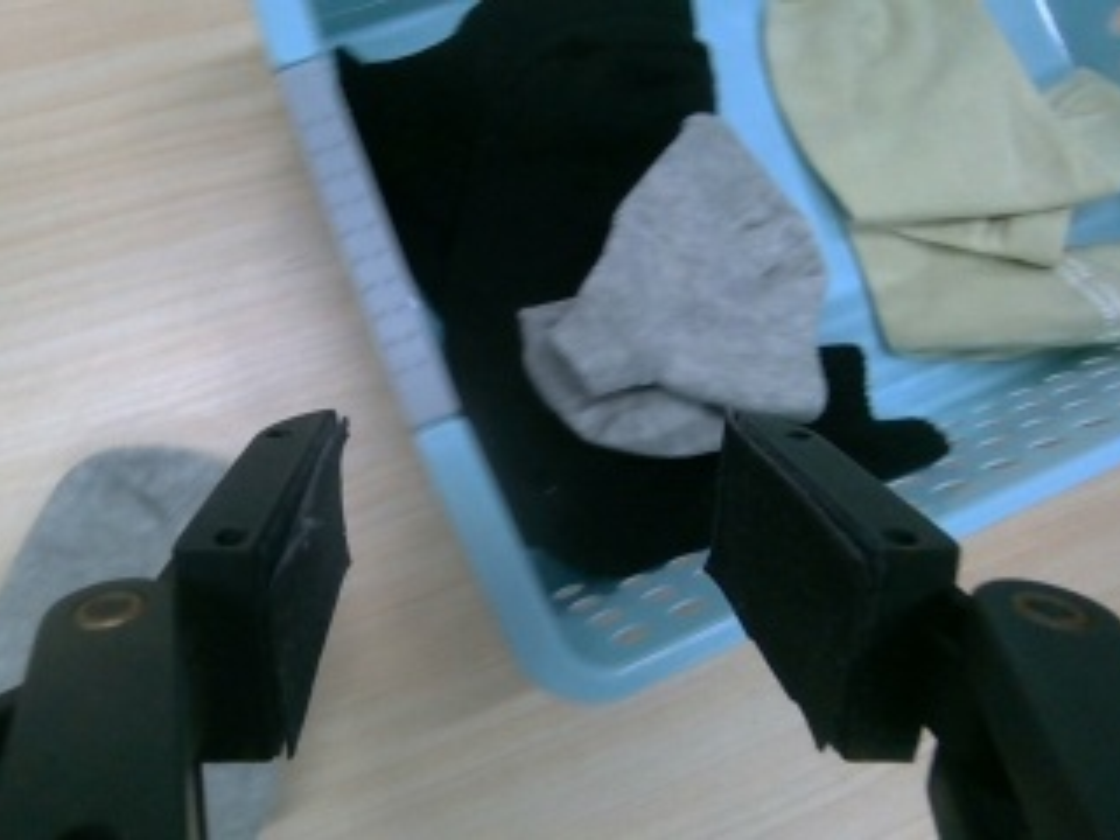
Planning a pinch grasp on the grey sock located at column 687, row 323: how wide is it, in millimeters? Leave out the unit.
77
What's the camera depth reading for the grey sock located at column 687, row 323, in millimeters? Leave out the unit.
212
